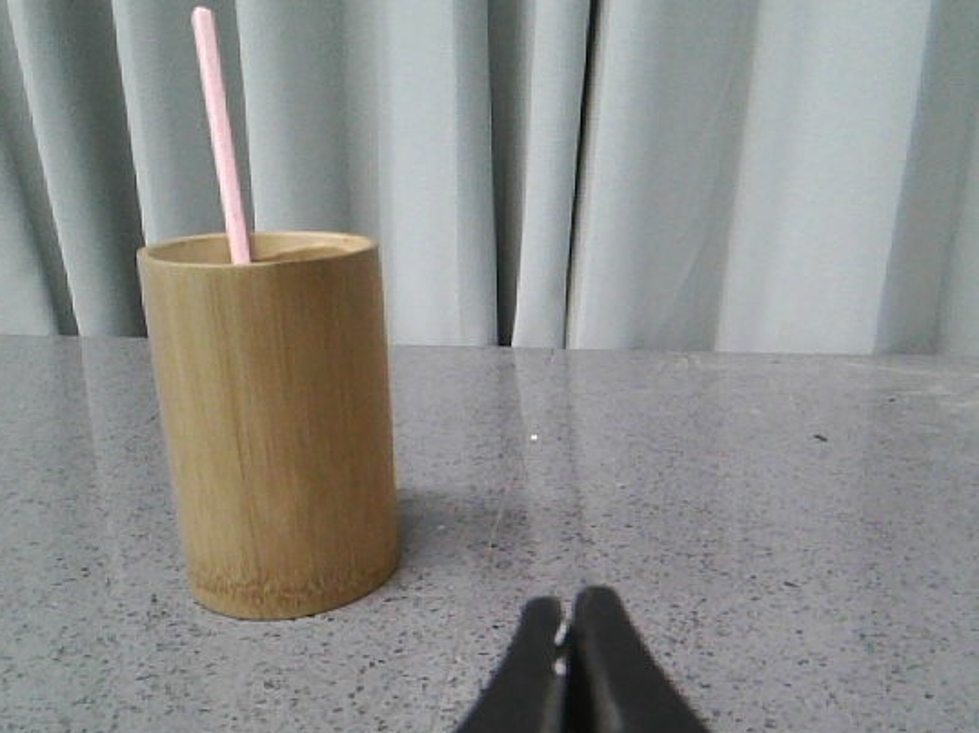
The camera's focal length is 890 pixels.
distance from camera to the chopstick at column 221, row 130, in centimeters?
about 34.2 centimeters

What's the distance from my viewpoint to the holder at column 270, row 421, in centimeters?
about 29.8 centimeters

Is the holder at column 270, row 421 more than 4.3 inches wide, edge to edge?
no

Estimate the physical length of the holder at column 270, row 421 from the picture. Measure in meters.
about 0.149 meters

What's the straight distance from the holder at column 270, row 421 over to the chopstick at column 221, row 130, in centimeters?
about 12.3 centimeters

